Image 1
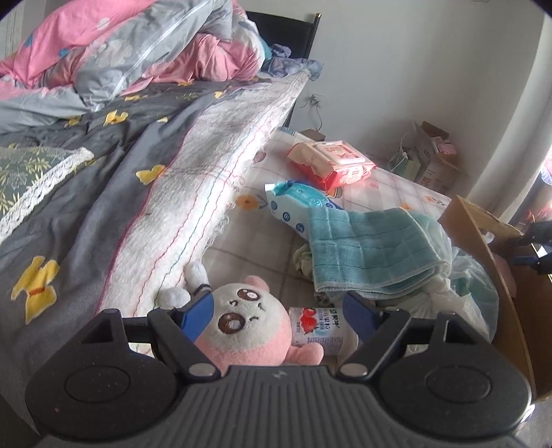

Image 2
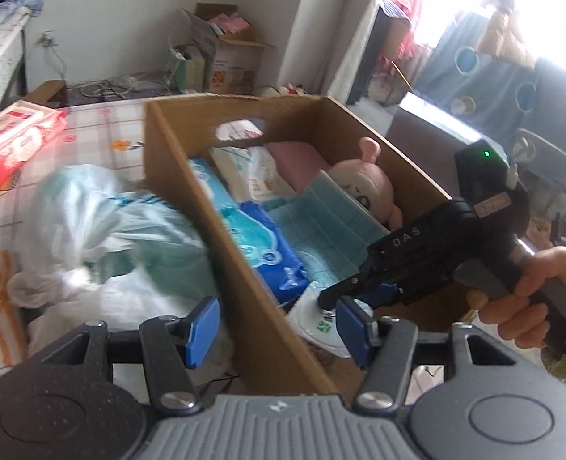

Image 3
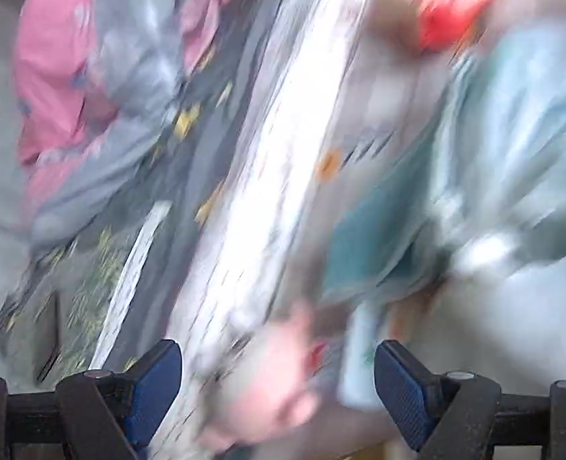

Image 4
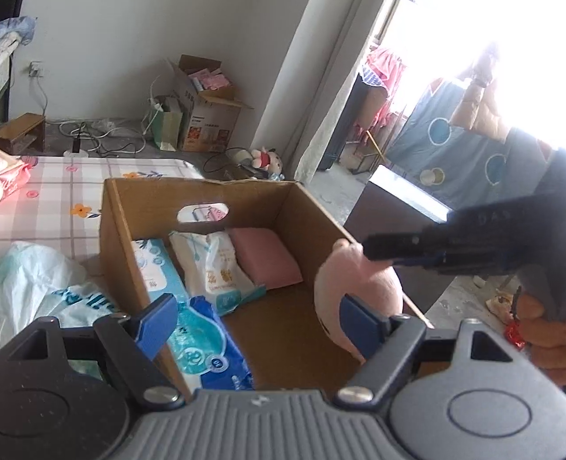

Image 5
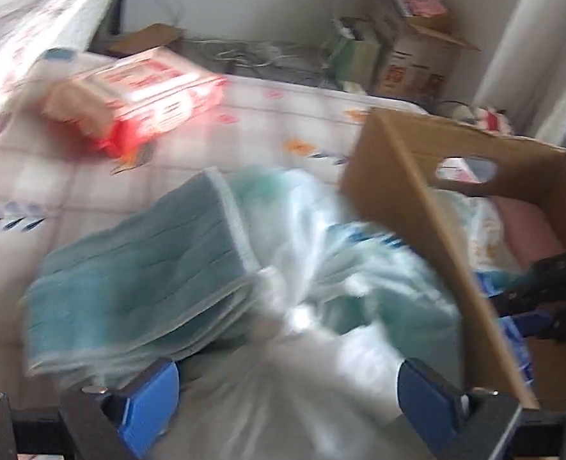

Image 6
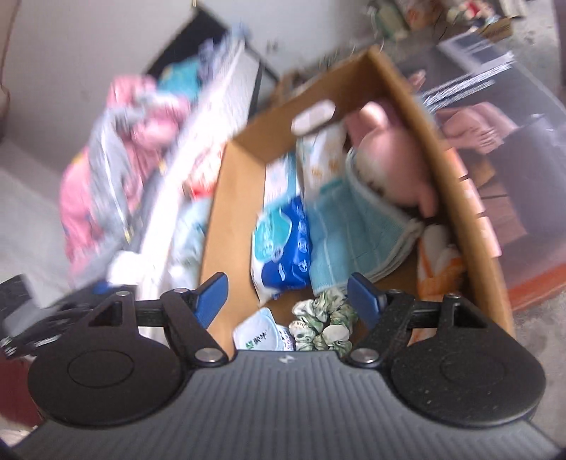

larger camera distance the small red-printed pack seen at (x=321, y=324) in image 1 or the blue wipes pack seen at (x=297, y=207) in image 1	blue wipes pack
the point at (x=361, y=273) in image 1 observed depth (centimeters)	26.7
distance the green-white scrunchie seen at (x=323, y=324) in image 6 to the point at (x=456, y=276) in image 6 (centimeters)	15.0
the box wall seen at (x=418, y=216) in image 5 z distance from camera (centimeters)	32.9
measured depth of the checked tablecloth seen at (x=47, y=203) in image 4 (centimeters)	40.5
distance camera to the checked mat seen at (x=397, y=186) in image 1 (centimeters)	60.6
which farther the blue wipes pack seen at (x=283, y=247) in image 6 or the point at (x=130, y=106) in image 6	point at (x=130, y=106) in image 6
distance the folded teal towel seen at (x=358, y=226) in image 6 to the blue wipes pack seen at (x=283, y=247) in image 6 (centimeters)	9.7
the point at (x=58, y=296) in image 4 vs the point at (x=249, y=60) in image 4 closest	point at (x=58, y=296) in image 4
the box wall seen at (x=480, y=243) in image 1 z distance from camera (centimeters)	30.0
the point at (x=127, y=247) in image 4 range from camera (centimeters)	26.3
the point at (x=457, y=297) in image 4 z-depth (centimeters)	165.4
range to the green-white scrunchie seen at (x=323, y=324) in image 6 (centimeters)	27.2
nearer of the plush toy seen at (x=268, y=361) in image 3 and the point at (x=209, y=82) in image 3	plush toy seen at (x=268, y=361) in image 3
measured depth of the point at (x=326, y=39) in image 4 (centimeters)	148.7
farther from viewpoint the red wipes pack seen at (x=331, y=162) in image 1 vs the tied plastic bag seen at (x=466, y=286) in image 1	red wipes pack
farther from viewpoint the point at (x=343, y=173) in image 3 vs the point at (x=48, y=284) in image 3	point at (x=48, y=284) in image 3
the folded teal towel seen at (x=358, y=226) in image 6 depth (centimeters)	29.7
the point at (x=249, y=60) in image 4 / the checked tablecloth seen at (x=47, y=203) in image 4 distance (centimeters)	156.8
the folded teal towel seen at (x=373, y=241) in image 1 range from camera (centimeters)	30.1
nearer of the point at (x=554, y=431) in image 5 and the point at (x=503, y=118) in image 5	point at (x=554, y=431) in image 5
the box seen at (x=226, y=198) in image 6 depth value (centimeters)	39.1
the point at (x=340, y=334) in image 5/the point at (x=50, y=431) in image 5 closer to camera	point at (x=50, y=431) in image 5
